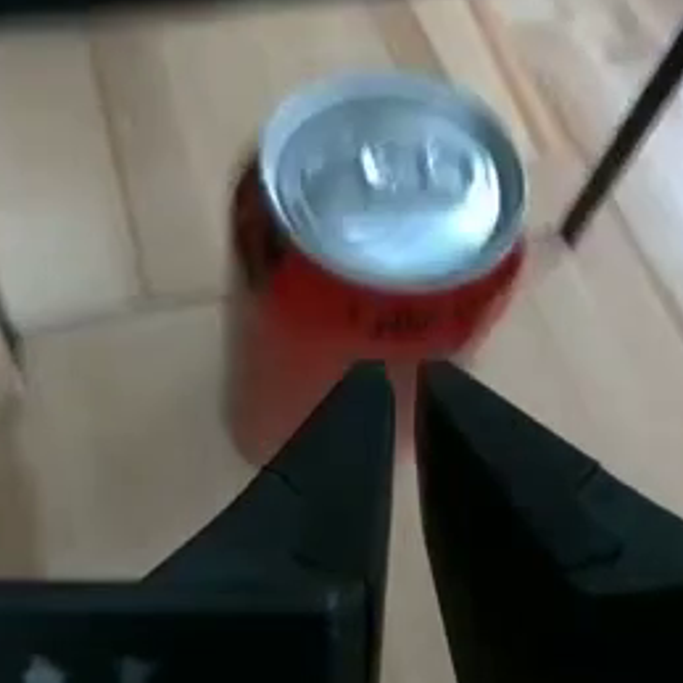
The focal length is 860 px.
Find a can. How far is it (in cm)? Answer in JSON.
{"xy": [381, 183], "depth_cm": 16.6}
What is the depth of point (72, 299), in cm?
33.3
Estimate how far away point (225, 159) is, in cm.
37.8
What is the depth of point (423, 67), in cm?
42.4
